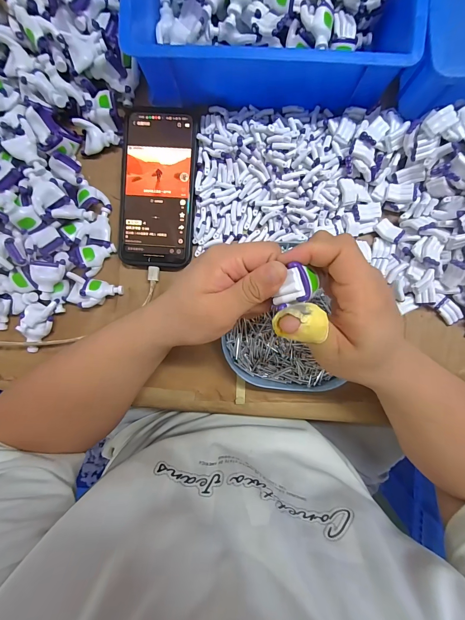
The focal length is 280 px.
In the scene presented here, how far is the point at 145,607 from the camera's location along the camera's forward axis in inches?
6.41

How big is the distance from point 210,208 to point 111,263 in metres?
0.127

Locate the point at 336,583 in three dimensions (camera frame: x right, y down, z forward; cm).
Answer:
(7.0, 18.3, 18.9)

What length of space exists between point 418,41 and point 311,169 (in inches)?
4.57

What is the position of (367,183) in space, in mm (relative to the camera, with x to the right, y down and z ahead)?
(138, -129, 288)

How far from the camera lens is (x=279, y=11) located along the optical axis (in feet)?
0.866

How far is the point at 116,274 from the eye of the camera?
316mm

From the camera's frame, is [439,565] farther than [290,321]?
Yes

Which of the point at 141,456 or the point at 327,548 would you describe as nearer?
the point at 327,548

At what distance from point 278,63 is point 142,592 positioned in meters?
0.430

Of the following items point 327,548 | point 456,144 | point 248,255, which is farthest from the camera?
point 456,144

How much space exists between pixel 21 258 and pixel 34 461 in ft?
0.613

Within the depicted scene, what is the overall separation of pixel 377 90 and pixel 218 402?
355 mm

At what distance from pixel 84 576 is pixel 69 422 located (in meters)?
0.131

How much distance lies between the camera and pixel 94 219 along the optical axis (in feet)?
1.003

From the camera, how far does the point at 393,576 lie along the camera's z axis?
0.195 metres

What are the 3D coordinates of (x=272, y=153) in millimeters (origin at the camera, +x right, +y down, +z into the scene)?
(39, -152, 275)

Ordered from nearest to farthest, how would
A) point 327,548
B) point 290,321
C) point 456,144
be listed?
point 290,321, point 327,548, point 456,144

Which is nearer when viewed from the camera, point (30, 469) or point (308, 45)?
point (30, 469)

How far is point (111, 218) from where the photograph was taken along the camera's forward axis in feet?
1.022

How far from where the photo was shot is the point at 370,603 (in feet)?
0.585

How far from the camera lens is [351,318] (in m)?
0.176

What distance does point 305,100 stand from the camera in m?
0.286
